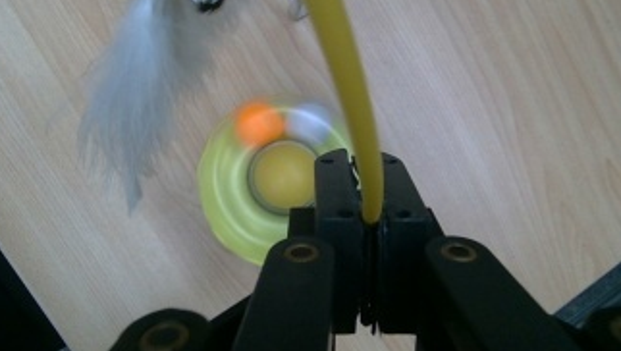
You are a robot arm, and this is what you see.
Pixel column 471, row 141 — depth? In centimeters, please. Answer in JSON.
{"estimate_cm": 31.4}

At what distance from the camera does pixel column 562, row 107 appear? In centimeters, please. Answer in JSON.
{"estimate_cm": 32.5}

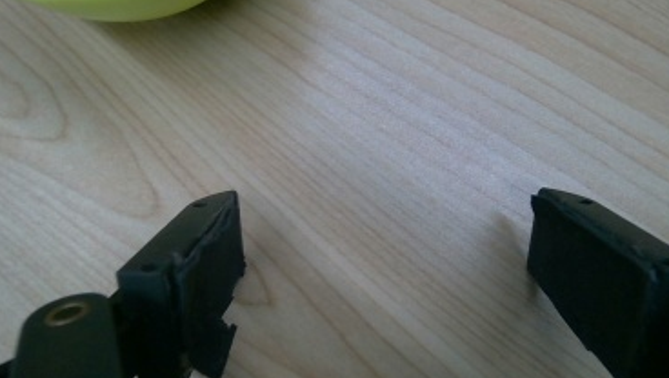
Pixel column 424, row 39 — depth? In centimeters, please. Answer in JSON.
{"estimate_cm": 11.9}

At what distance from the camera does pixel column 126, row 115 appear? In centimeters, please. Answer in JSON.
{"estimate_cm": 11.8}

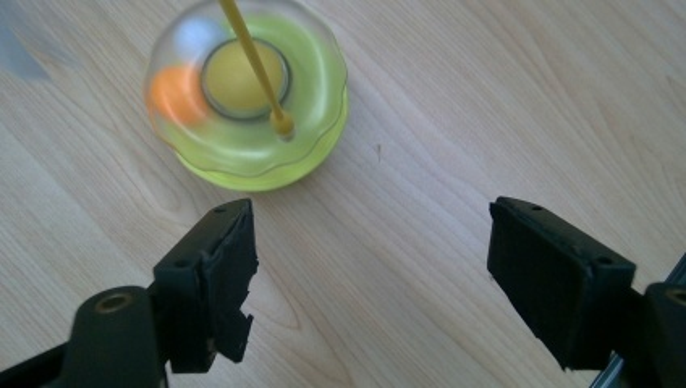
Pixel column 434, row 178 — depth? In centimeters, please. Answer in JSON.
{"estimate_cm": 20.7}

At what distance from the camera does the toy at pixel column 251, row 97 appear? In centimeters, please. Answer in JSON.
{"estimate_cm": 14.2}

